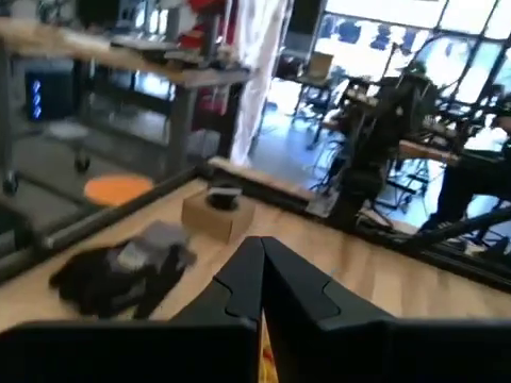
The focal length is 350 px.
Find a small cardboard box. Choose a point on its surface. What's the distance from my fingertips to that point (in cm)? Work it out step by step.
Where the fingertips would meet: at (263, 254), depth ≈ 11.0 cm
Small cardboard box: at (223, 223), depth ≈ 61.8 cm
Forward = object depth − fingertip depth = 61.8 − 11.0 = 50.8 cm
Right of the fingertips ≈ -2.5 cm
Down from the fingertips ≈ 3.4 cm
Distance = √(forward² + right² + down²) = √(50.8² + (-2.5)² + 3.4²) = 51.0 cm
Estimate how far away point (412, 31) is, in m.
3.676
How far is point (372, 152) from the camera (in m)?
0.645
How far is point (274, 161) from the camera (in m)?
3.235
